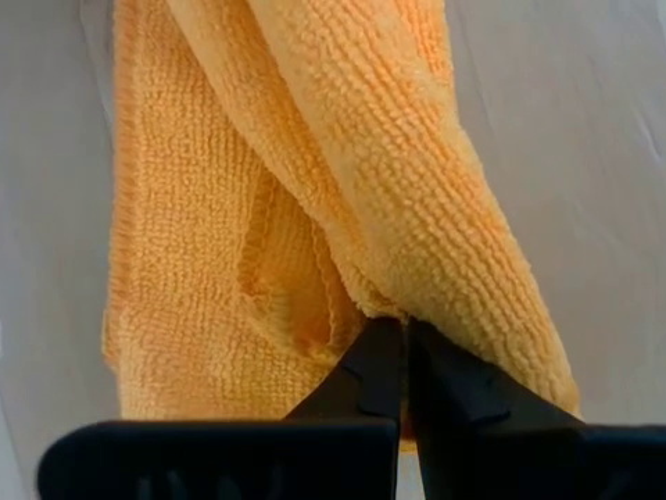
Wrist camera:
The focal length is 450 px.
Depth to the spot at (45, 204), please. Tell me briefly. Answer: About 11.6 cm.
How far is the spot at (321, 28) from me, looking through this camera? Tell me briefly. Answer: Around 9.1 cm.
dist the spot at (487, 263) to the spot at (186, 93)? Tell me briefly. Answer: Looks like 7.8 cm.
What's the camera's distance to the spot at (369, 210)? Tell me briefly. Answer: Maybe 9.3 cm.
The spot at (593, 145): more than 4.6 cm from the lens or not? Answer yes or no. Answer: Yes.
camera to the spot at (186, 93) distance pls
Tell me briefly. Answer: Estimated at 10.7 cm.
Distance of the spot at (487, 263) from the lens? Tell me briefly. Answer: It's roughly 8.8 cm from the lens.
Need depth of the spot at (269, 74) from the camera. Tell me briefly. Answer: Roughly 10.1 cm.
